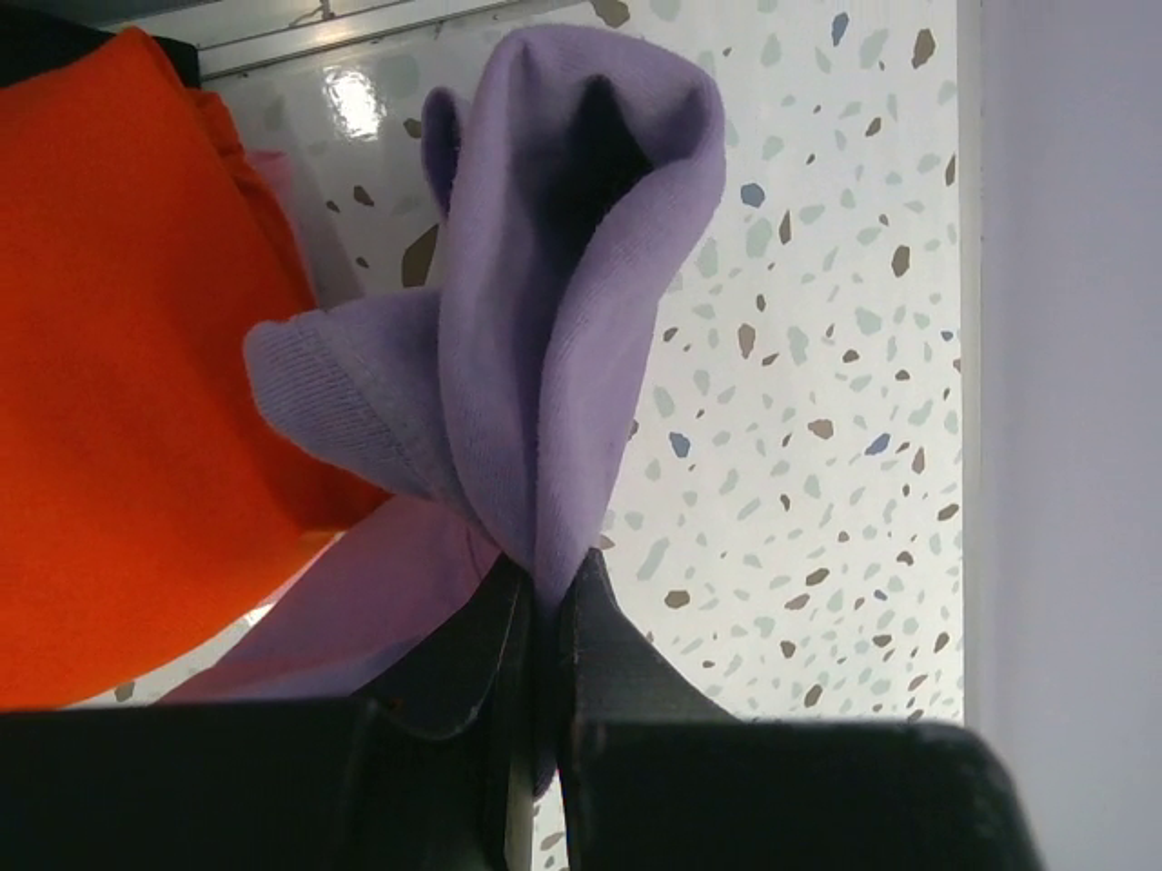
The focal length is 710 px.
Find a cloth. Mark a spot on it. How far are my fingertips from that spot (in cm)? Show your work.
Where the fingertips would meet: at (553, 558), depth ~ 14.8 cm
Cloth: at (158, 508), depth ~ 24.2 cm
Forward = object depth - fingertip depth = 24.2 - 14.8 = 9.4 cm
Right of the fingertips ~ -14.1 cm
Down from the fingertips ~ -0.1 cm
Straight-line distance = sqrt(forward**2 + right**2 + down**2) = sqrt(9.4**2 + (-14.1)**2 + (-0.1)**2) = 16.9 cm
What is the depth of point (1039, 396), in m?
0.470
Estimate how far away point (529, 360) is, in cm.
12.6
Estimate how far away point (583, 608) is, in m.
0.104
